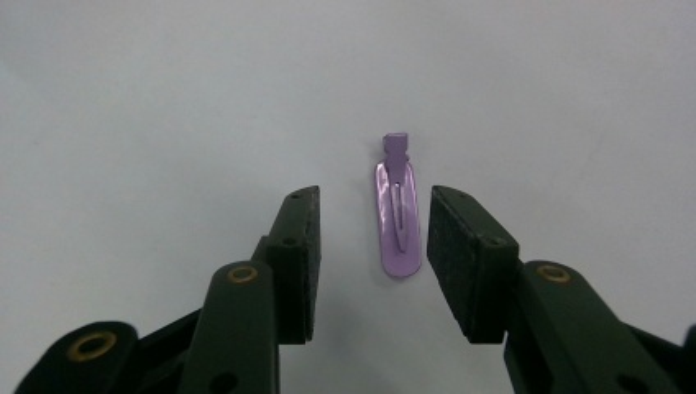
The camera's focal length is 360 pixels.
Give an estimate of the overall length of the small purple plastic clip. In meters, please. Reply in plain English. Based on the photo, the length of the small purple plastic clip is estimated at 0.054 metres.
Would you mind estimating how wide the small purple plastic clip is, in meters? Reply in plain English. Side to side, the width of the small purple plastic clip is about 0.015 metres.
